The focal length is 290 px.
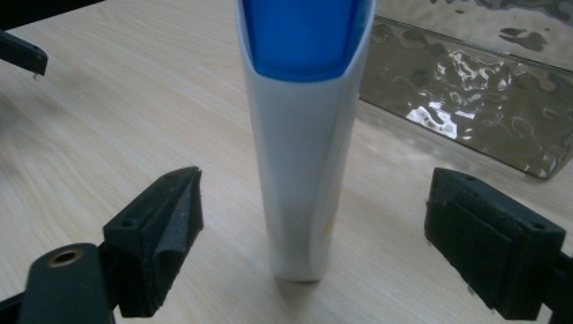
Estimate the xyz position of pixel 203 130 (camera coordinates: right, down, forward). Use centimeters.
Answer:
(-7.1, -2.7, 25.1)

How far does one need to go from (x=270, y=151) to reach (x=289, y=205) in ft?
0.07

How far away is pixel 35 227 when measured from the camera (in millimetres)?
191

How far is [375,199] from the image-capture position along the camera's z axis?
19.8 cm

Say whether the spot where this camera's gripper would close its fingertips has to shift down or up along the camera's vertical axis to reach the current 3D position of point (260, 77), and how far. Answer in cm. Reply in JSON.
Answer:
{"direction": "up", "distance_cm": 2.5}

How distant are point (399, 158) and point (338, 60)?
7.07 inches

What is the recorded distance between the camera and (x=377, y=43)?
22.3cm

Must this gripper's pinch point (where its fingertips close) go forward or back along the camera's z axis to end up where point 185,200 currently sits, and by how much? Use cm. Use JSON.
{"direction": "back", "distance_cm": 2.8}

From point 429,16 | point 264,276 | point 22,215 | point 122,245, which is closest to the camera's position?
point 122,245

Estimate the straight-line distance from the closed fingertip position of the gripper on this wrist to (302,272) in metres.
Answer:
0.06

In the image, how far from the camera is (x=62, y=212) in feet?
0.65

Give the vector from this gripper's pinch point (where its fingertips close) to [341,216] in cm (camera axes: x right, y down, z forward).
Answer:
(2.7, 2.9, 7.7)

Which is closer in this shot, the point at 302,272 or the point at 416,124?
the point at 302,272

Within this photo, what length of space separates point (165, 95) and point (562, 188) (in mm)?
331

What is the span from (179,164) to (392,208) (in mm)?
158

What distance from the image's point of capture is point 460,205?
0.266 feet

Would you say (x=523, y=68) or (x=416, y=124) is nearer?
(x=523, y=68)

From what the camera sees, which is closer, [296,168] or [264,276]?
[296,168]

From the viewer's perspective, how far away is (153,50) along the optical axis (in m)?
0.35

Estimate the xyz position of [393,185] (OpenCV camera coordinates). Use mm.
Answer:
(75, 17, 205)

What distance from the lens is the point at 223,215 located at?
19.3 cm

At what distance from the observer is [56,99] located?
289mm

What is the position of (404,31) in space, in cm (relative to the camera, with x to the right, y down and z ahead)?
(8.3, -9.1, 20.3)

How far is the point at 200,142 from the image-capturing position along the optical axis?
24.1 cm

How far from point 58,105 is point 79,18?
0.23 meters

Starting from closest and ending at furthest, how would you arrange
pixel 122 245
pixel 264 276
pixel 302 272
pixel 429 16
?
pixel 122 245 < pixel 302 272 < pixel 264 276 < pixel 429 16

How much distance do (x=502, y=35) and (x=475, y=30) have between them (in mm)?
25
